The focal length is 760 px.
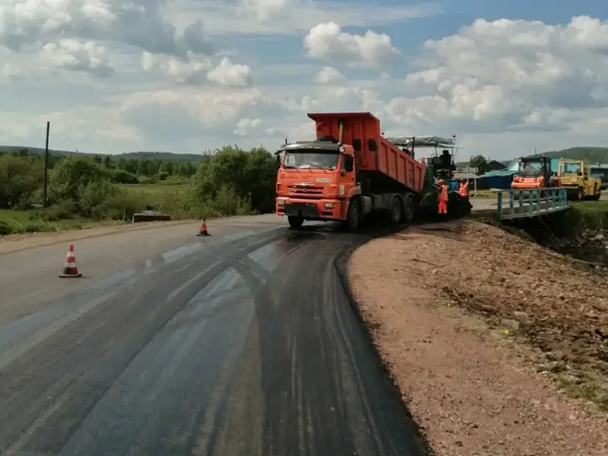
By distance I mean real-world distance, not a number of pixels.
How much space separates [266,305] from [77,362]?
3.59 metres

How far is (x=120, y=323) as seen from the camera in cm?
925

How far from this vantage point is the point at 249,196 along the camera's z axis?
43.0 meters

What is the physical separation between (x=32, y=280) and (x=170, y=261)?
3.03m

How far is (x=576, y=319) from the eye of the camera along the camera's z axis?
41.6ft

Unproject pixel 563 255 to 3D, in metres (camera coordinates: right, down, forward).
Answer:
(9.56, 1.00, 28.01)

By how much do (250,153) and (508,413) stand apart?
129 feet

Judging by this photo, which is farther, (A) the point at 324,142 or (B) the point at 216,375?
(A) the point at 324,142

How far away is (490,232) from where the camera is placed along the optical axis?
26387 millimetres

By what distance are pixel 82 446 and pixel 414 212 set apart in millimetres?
22058

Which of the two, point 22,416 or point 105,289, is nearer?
point 22,416

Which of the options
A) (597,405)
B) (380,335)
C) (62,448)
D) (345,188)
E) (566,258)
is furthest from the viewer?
(566,258)

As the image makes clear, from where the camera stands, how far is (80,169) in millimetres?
52291

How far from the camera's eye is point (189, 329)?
9056 millimetres

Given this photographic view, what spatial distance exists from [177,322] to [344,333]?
2.08 m

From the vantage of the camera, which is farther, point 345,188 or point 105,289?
point 345,188

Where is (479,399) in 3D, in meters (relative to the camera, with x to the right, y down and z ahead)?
(1.60, 1.57, 6.94)

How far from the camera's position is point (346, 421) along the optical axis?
6.05 metres

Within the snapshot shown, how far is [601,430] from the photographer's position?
6.31 m

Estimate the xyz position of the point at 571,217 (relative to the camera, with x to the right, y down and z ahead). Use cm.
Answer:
(1277, -50, 3624)

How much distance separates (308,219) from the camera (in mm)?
21375

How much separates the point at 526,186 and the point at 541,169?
1259 millimetres

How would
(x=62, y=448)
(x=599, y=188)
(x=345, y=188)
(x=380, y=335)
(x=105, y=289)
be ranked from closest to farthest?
(x=62, y=448)
(x=380, y=335)
(x=105, y=289)
(x=345, y=188)
(x=599, y=188)
